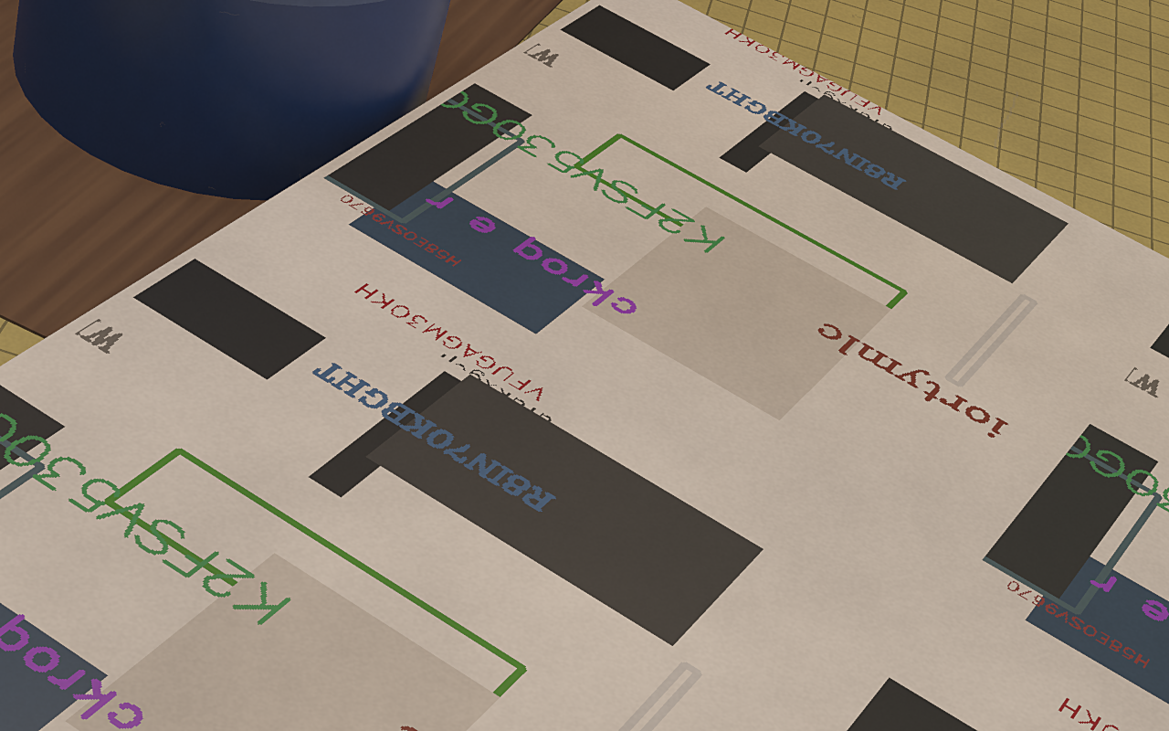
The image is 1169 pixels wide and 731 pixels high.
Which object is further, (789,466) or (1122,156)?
(1122,156)

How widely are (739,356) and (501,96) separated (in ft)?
0.251

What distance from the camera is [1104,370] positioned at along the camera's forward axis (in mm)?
420

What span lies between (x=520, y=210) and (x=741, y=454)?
0.214ft

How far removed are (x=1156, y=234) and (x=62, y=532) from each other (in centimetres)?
25.4

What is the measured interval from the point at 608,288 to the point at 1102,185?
0.480 ft

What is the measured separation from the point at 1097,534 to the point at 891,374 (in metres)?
0.044

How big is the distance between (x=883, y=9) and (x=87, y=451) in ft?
0.847

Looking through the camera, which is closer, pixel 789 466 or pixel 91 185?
pixel 789 466

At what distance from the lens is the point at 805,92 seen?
0.469 m

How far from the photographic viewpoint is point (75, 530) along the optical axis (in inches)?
12.93

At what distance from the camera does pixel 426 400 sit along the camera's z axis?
0.368m

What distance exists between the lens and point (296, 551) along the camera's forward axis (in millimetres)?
336

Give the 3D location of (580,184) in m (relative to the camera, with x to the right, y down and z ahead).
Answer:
(-0.001, -0.032, 0.425)

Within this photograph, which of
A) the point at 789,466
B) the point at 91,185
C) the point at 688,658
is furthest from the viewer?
the point at 91,185

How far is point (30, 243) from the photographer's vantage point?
1.313 ft

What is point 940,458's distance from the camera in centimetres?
38.8

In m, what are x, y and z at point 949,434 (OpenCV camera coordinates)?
(0.059, 0.011, 0.394)

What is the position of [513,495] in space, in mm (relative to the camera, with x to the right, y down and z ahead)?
(-10, 19, 356)

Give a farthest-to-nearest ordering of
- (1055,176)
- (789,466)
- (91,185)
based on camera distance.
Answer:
1. (1055,176)
2. (91,185)
3. (789,466)

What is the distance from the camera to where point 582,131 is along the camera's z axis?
1.438 ft

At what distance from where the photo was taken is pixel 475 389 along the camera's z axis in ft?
1.224

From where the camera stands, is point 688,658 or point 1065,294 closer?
point 688,658
